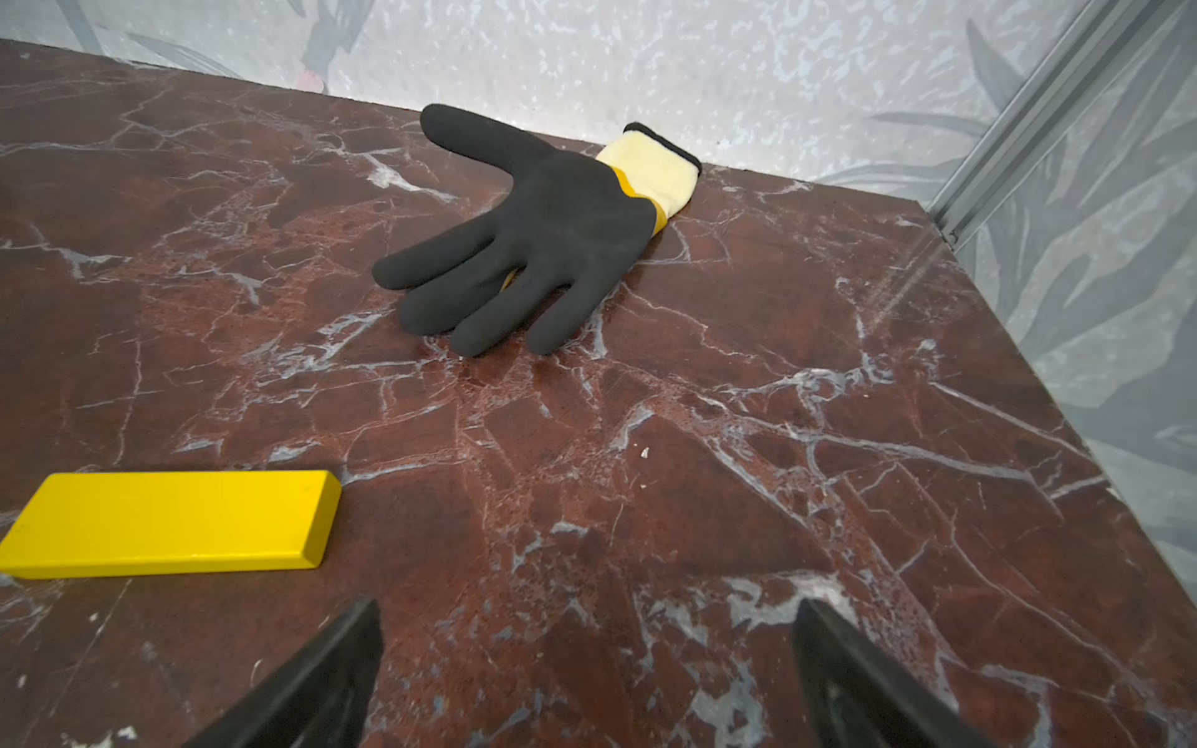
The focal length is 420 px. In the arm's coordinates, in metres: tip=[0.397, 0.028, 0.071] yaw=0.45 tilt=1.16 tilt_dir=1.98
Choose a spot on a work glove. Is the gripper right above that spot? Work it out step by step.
Work glove: at (567, 232)
Spot straight below the gripper: (568, 662)
Gap right in the image: about -0.010 m
Gap up in the image: about 0.195 m
Image right, in the arm's axes = (cos(yaw), sin(yaw)) = (cos(0.45), sin(0.45)) = (0.900, 0.435)
Image up, in the arm's axes = (-sin(yaw), cos(yaw)) = (-0.435, 0.900)
Move = gap right * image right + gap up * image up = -0.010 * (0.900, 0.435) + 0.195 * (-0.435, 0.900) = (-0.094, 0.171) m
Target = tip + move = (0.397, 0.028) + (-0.094, 0.171) = (0.303, 0.199) m
Length of the move = sqrt((-0.094)^2 + 0.171^2) = 0.195 m
Lined up (within 0.02 m)? 0.195 >= 0.02, so no
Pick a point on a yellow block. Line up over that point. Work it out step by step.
Yellow block: at (97, 523)
Spot straight below the gripper: (568, 662)
Gap right in the image: about -0.162 m
Gap up in the image: about 0.030 m
Image right, in the arm's axes = (cos(yaw), sin(yaw)) = (cos(0.45), sin(0.45)) = (0.900, 0.435)
Image up, in the arm's axes = (-sin(yaw), cos(yaw)) = (-0.435, 0.900)
Move = gap right * image right + gap up * image up = -0.162 * (0.900, 0.435) + 0.030 * (-0.435, 0.900) = (-0.159, -0.043) m
Target = tip + move = (0.397, 0.028) + (-0.159, -0.043) = (0.238, -0.015) m
Length of the move = sqrt((-0.159)^2 + (-0.043)^2) = 0.165 m
Lined up before the move (within 0.02 m)? 0.165 >= 0.02, so no
